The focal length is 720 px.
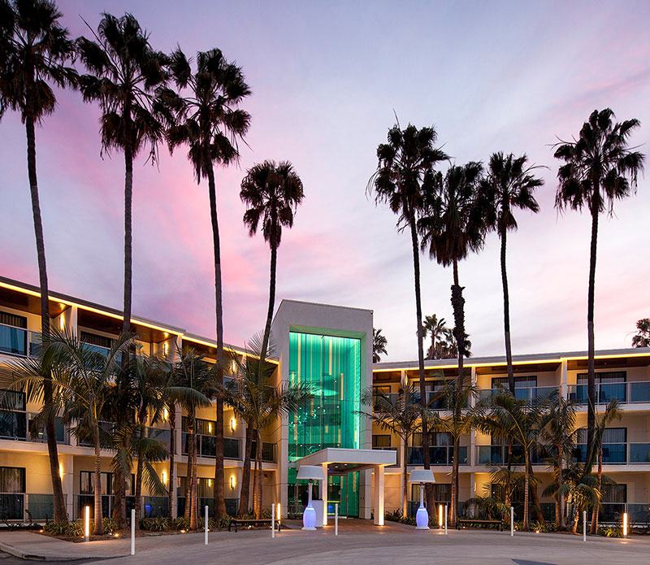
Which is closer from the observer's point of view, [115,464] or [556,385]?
[115,464]

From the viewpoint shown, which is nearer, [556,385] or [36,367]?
[36,367]

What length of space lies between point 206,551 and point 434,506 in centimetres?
1718

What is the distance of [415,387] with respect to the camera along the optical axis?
4478 centimetres

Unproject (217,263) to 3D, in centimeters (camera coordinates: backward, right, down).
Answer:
(-3198, -476, -83)

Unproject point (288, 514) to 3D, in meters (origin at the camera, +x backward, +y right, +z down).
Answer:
(-37.25, -1.86, 11.93)

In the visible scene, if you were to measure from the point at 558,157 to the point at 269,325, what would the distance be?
16.1 m

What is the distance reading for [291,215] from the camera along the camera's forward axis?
36062 millimetres

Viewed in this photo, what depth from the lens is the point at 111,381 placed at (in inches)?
1101

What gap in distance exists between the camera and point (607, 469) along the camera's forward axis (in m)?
36.3

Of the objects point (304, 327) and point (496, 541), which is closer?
point (496, 541)

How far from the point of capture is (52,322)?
32.1m

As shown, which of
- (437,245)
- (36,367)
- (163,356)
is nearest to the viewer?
(36,367)

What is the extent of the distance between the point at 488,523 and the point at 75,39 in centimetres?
2634

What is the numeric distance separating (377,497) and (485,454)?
10.2 metres

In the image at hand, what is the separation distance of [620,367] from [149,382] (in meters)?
27.0

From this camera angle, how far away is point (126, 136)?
2841 centimetres

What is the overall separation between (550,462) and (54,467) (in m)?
21.1

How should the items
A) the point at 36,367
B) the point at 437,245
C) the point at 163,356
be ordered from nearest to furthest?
1. the point at 36,367
2. the point at 163,356
3. the point at 437,245

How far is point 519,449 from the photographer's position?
38.1 m

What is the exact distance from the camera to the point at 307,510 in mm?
28422

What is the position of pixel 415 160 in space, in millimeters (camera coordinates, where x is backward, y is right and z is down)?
(-36625, 4589, -6173)

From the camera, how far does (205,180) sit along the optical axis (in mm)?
33594
